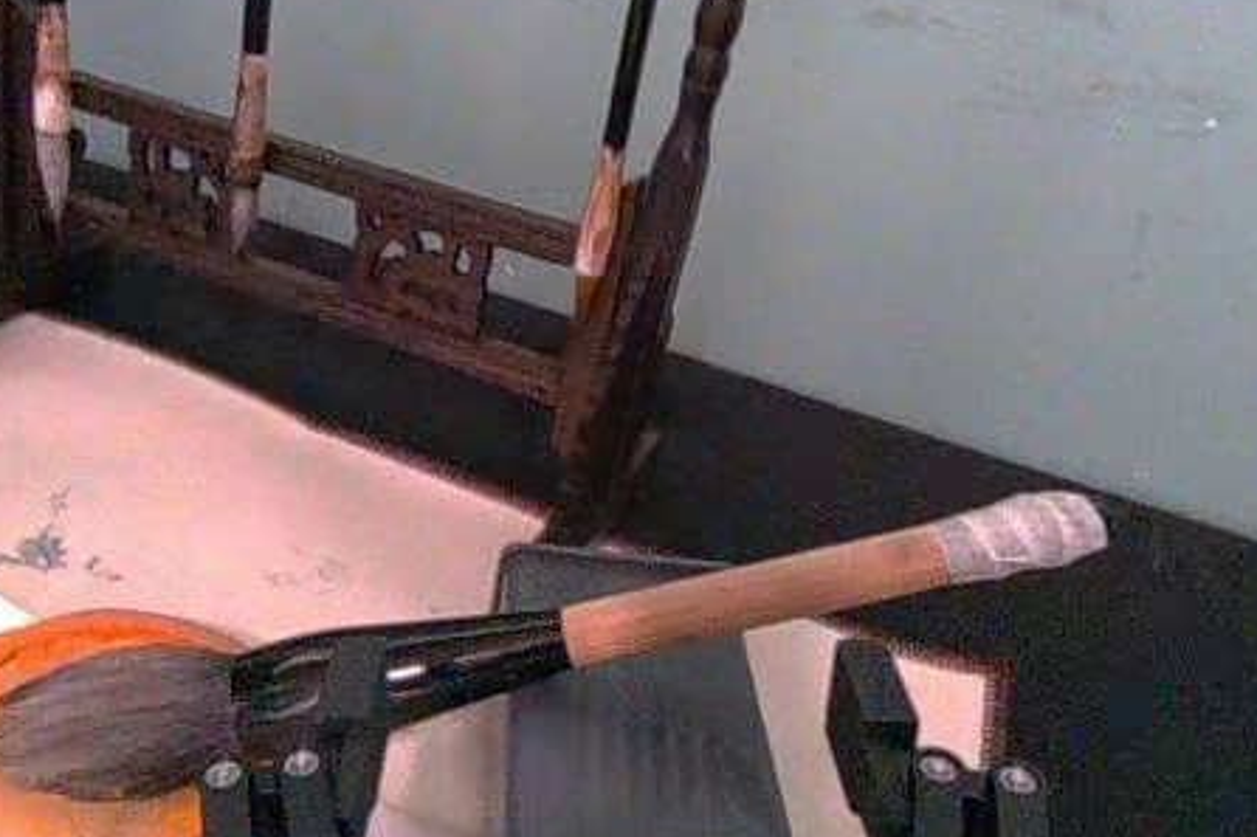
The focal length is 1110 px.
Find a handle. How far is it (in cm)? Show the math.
Position in the image: (1047, 531)
Opposite edges: (565, 631), (1100, 518)
Size in pixels = sqrt((1100 - 565)**2 + (631 - 518)**2) = 547 px
Real size ~ 11.3 cm
Depth = focal length * real size / size in pixels = 1110 * 11.3 / 547 = 22.9 cm
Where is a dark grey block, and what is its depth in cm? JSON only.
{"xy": [638, 759], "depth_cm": 23.1}
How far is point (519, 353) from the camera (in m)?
0.356
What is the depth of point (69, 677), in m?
0.244
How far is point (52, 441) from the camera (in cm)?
37.3
